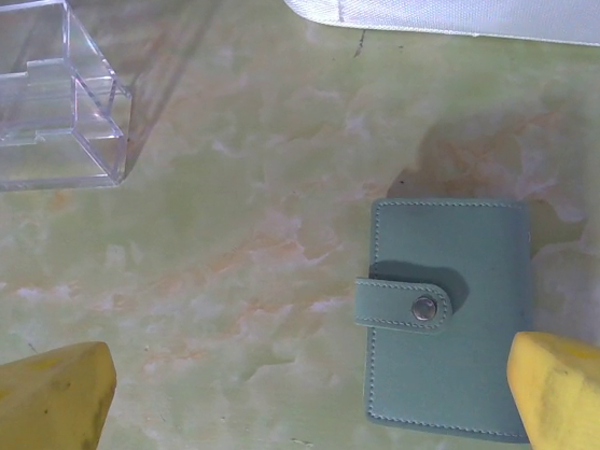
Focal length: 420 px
1. Answer right or left: which side of the gripper is the card holder at [445, 319] on in the image?
right
2. Will the fingertips go beyond the card holder at [445, 319] if the gripper is pushed forward 4in?
Yes.
